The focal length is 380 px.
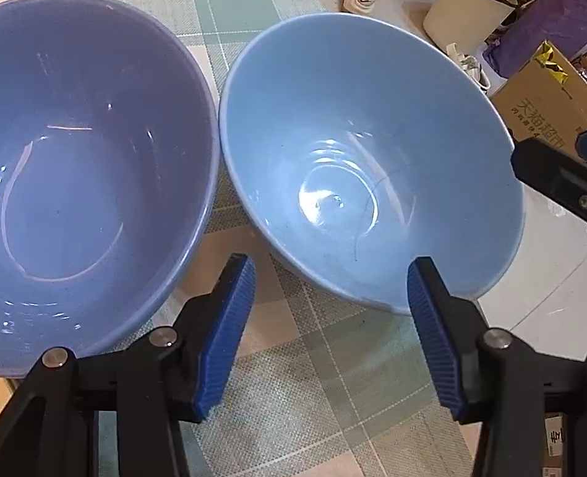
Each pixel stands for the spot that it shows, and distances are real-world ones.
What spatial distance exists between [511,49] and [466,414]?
1.410 meters

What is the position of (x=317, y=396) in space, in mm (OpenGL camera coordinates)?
(11, -91, -205)

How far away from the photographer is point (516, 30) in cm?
101.0

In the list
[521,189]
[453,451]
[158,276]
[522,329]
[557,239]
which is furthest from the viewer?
[557,239]

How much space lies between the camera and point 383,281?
0.207m

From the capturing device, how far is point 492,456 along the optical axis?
0.049 metres

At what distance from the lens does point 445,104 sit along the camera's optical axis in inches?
8.49

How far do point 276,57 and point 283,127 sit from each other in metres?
0.045

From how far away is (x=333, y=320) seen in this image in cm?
22.3

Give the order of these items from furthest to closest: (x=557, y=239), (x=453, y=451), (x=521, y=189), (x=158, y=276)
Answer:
(x=557, y=239)
(x=453, y=451)
(x=521, y=189)
(x=158, y=276)

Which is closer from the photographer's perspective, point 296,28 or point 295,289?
point 296,28

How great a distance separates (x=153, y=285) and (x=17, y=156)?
0.436 ft

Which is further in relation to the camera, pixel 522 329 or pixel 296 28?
pixel 522 329

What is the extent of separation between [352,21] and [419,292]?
0.167 m

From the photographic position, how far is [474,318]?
0.085 metres

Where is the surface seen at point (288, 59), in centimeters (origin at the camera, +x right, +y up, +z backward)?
(-0.4, 9.7, -19.1)

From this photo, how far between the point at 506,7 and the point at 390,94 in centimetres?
102.5

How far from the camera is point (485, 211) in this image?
19.6 cm

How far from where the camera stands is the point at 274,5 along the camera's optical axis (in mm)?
299

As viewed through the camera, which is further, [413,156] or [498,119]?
[413,156]

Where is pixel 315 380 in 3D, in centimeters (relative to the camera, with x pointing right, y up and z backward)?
(1.1, -8.2, -20.8)

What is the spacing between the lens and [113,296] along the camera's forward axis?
165 mm

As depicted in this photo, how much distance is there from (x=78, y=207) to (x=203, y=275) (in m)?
0.079
